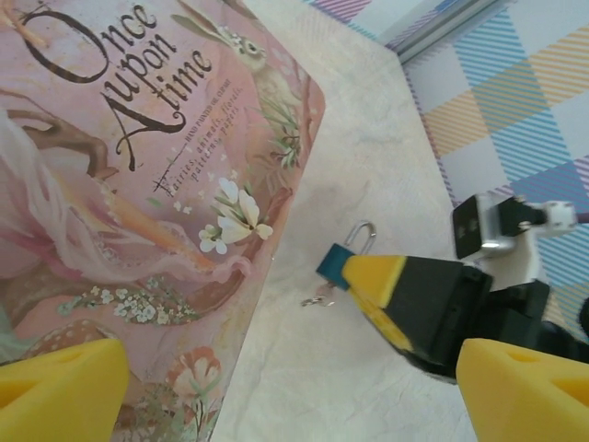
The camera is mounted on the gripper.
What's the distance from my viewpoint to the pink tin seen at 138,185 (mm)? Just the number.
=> 126
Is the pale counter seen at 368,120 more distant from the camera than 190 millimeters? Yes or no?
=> yes
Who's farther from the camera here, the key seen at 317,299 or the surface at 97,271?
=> key seen at 317,299
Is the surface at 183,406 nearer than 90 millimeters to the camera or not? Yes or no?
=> no
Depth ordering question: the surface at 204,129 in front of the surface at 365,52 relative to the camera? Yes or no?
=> yes
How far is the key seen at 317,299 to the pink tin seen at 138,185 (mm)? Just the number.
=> 202
